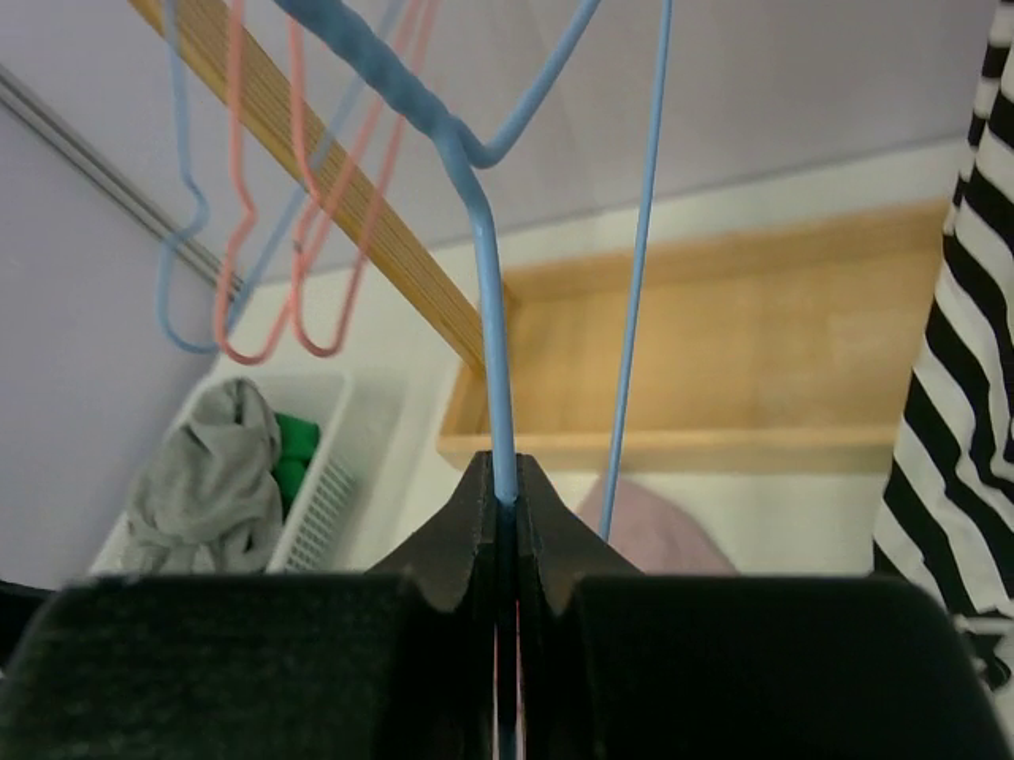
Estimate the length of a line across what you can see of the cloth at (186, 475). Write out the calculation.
Real size ≈ 12.4 cm
Opposite edges: (140, 475), (270, 475)
Size in the image = 270 − 140 = 130 px
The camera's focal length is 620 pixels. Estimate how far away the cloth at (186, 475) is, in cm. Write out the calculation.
Distance from the camera = focal length × real size / size in the image = 620 × 12.4 / 130 = 59.1 cm
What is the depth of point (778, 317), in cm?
58.6
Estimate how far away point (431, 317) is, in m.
0.583
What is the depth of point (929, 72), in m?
0.570
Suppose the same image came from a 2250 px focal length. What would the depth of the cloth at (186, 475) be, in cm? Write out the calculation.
Distance from the camera = focal length × real size / size in the image = 2250 × 12.4 / 130 = 214.6 cm
